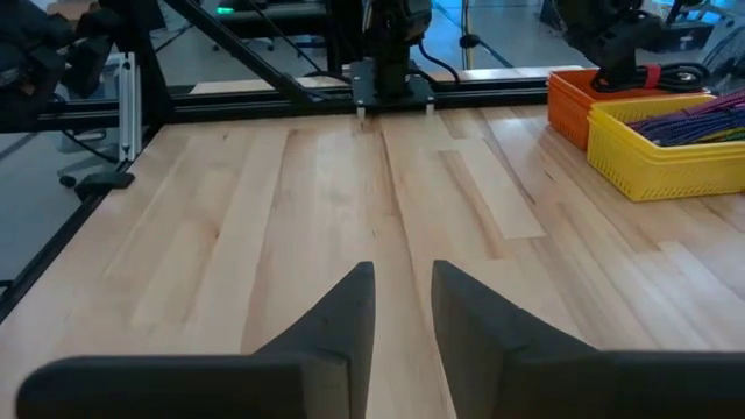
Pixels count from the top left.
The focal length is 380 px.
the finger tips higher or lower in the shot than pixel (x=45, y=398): higher
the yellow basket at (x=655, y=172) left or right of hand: right
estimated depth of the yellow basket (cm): 36
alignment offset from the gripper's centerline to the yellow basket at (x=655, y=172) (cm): 27 right, then 4 down
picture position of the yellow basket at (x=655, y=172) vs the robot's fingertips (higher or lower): higher
